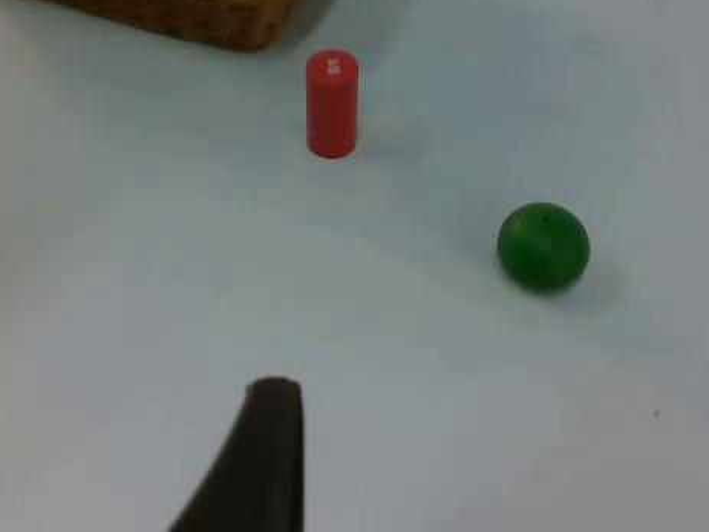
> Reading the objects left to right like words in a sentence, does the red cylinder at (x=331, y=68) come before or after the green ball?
before
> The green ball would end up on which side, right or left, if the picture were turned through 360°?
right
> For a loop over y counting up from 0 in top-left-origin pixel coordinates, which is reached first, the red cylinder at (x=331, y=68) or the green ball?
the red cylinder
